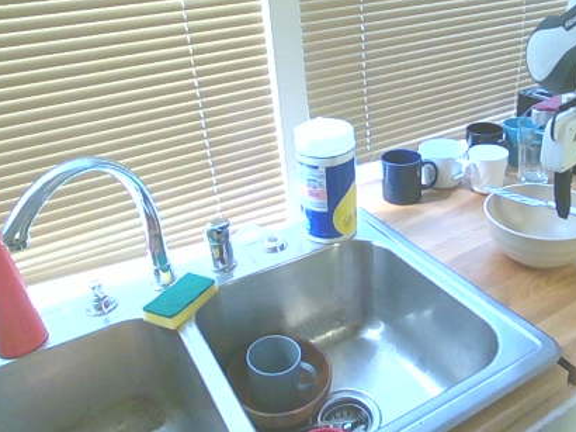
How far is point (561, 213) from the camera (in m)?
0.872
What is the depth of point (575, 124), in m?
0.791
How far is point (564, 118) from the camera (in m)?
0.789
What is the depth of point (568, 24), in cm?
64.0
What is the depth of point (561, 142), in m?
0.782
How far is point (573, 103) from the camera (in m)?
0.803
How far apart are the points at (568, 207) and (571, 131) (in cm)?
13.6
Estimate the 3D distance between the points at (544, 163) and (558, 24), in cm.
22.5
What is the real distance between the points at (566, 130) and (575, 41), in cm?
18.0
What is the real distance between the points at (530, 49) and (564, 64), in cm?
6.1
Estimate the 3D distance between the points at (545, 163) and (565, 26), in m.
0.229
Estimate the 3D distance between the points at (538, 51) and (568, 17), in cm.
6.1
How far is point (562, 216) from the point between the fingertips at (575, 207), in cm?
4.7
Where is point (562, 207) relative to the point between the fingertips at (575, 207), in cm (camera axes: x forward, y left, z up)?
-4.0, 3.6, 0.3
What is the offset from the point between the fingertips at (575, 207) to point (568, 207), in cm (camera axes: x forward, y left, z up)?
-4.5, 2.9, 0.4
